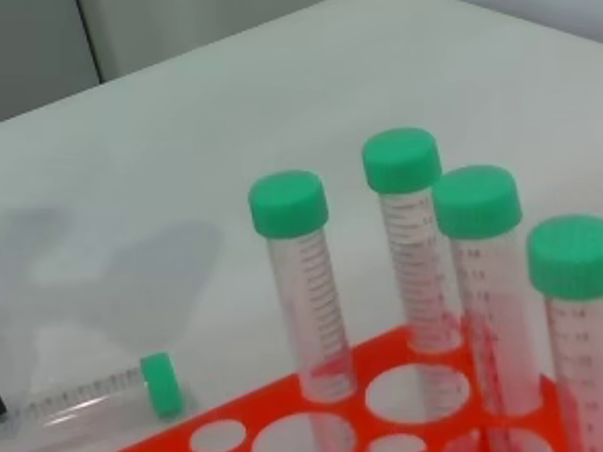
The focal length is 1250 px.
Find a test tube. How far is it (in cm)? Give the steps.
Pixel: (288, 203)
Opposite edges: (280, 175), (336, 399)
Size in pixels = √((336 − 280)² + (399 − 175)²) = 231 px
Physical size ≈ 7.0 cm
Depth = focal length × physical size / size in pixels = 1250 × 7.0 / 231 = 37.9 cm
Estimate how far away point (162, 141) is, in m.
0.729
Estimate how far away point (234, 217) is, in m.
0.625
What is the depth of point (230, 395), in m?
0.492
